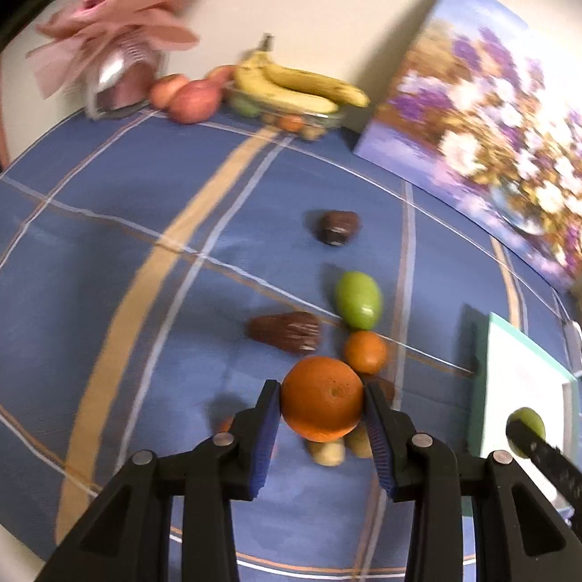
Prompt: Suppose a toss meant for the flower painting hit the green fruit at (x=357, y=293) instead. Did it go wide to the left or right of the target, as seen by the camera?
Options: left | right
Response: left

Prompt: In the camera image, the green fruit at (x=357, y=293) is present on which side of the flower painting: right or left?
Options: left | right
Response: left

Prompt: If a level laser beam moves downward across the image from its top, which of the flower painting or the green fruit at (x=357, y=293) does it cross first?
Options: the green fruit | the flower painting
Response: the flower painting

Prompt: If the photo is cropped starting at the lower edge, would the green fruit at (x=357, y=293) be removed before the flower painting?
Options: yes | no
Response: yes

